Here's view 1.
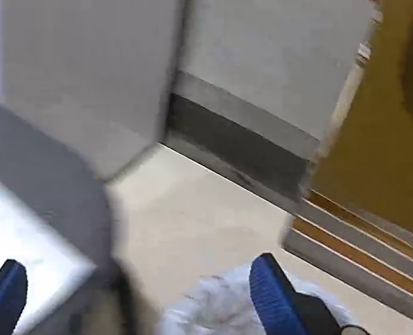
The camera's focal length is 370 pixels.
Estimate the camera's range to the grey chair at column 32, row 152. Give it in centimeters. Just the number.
23.2

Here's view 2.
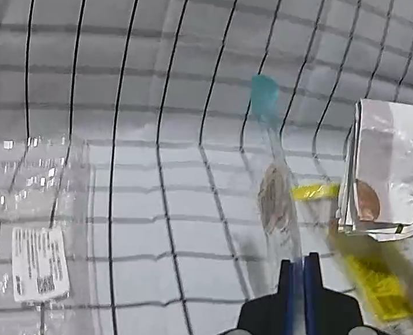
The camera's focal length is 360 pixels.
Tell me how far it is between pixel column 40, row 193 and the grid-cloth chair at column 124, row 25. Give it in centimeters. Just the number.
16.2

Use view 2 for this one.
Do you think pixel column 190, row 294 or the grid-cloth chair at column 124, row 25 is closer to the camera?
pixel column 190, row 294

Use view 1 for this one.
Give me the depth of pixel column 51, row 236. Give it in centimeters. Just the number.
18.0

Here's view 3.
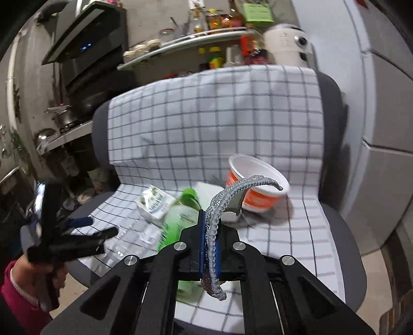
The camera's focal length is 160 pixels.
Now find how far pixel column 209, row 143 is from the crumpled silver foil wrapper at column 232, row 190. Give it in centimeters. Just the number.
32.1

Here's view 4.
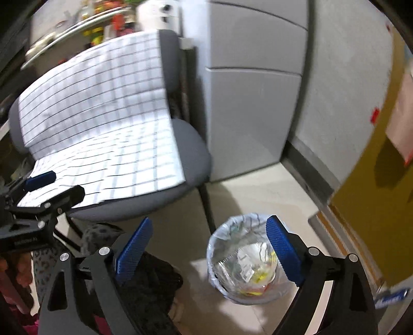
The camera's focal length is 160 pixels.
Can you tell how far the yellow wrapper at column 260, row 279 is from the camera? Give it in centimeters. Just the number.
38.1

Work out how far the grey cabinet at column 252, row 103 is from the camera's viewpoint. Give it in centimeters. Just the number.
62.0

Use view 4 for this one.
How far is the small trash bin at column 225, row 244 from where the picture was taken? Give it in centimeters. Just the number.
43.5

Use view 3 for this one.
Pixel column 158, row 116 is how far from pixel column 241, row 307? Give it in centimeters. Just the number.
48.2

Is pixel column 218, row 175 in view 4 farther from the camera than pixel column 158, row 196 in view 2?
yes

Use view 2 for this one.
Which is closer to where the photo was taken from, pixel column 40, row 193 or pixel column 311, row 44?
pixel column 40, row 193

